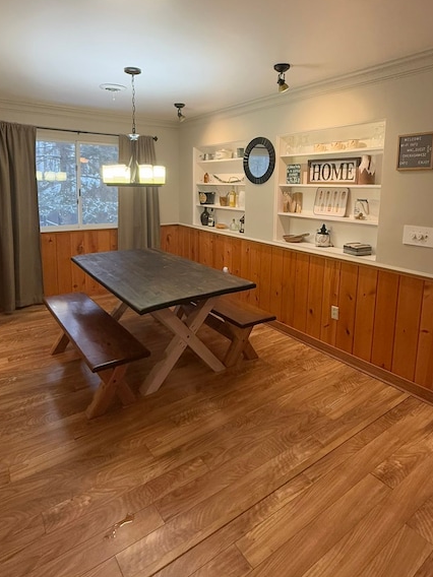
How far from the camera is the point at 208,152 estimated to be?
4.64 meters

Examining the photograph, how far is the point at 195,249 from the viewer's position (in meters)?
5.07

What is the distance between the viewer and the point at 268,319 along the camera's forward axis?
117 inches

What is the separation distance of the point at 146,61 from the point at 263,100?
1.40m

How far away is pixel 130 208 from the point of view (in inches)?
186

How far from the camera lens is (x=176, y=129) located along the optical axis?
4905 mm

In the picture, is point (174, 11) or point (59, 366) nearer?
point (174, 11)

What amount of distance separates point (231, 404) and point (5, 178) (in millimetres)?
3339

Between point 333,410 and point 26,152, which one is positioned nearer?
point 333,410

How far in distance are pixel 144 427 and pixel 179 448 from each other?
29cm

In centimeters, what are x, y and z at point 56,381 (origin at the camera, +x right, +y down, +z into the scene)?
(-119, 66, 284)

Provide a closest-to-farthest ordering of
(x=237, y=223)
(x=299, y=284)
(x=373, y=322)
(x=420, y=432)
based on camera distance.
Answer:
1. (x=420, y=432)
2. (x=373, y=322)
3. (x=299, y=284)
4. (x=237, y=223)

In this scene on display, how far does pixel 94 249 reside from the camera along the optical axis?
186 inches

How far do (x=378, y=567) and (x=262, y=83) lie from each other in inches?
128

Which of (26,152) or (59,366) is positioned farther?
(26,152)

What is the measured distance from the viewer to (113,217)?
4805 millimetres

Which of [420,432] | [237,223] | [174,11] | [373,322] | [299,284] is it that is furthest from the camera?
[237,223]

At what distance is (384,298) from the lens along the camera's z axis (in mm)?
2764

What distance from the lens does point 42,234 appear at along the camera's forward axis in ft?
14.0

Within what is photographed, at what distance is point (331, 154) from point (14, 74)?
2836mm

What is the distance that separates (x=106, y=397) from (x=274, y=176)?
8.08 ft

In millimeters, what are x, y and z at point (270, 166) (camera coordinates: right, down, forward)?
(558, -1267, 3491)

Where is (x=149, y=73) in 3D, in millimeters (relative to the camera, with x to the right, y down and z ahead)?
(-554, -1797, 2735)
